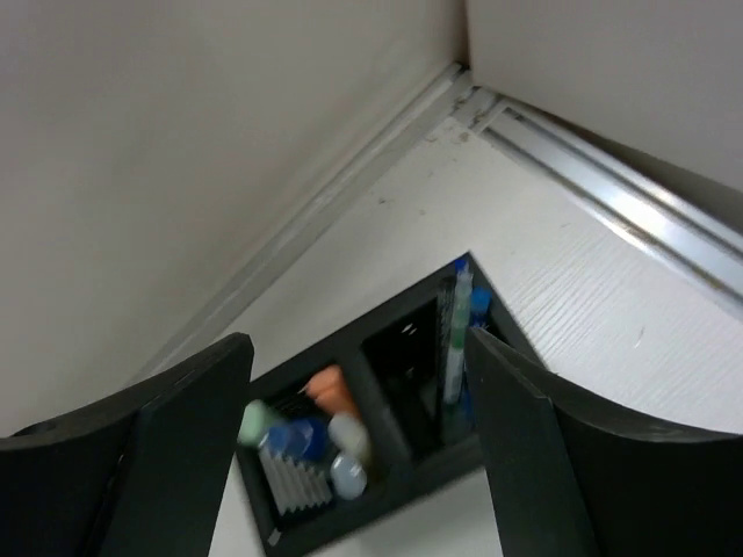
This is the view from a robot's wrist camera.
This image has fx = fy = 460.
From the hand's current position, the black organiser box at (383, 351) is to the right.
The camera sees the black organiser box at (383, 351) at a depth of 11.9in.
